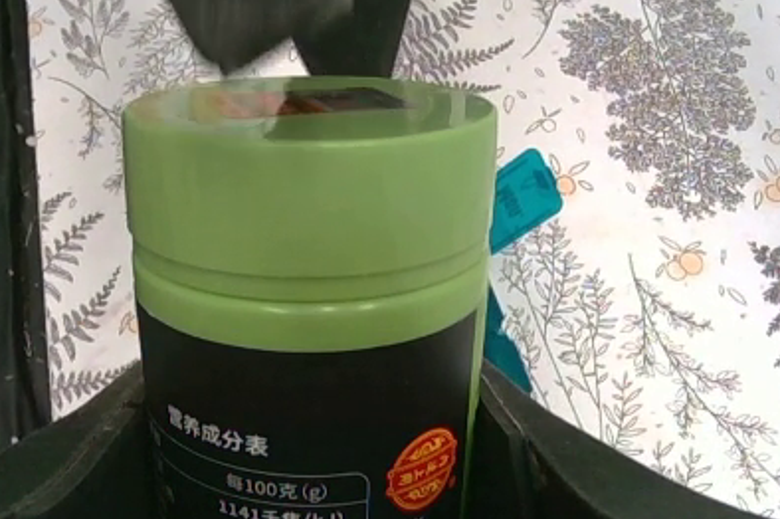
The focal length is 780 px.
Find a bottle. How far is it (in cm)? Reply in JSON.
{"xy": [311, 212], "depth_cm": 8.3}
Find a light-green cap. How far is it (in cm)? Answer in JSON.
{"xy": [272, 179], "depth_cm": 8.2}
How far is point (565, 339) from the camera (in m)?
0.311
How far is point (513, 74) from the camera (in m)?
0.364
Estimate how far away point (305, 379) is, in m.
0.091
